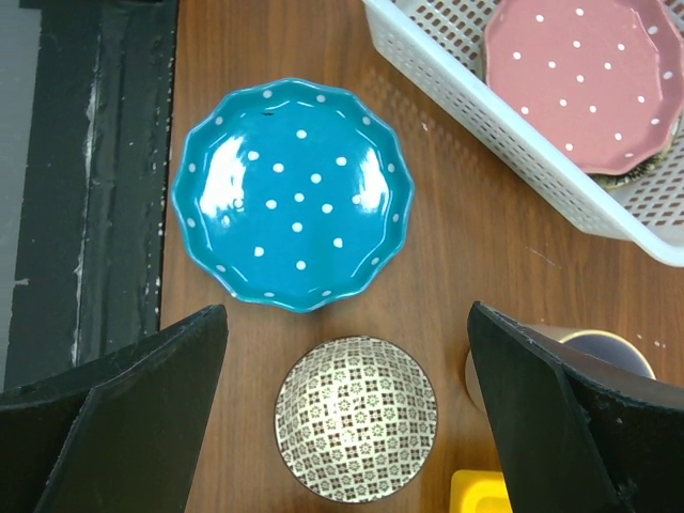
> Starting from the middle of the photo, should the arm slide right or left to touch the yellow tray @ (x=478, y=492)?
Right
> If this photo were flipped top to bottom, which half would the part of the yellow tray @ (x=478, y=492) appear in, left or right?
Right
